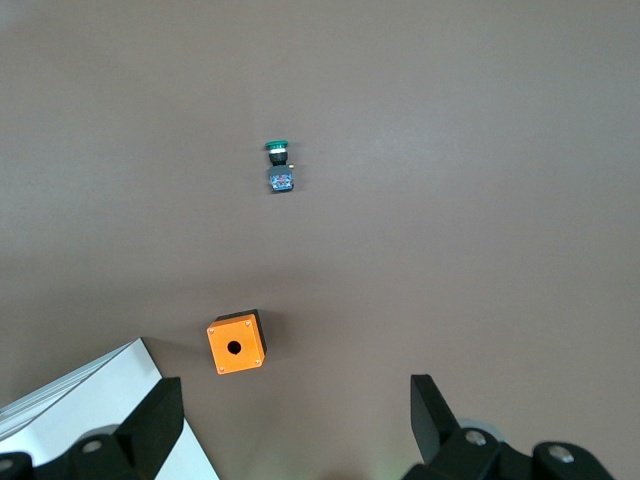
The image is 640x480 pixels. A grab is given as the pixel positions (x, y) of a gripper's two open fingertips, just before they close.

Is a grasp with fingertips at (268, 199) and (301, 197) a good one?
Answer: No

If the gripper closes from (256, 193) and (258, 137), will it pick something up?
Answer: No

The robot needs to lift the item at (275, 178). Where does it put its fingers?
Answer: [[264, 168], [297, 164]]

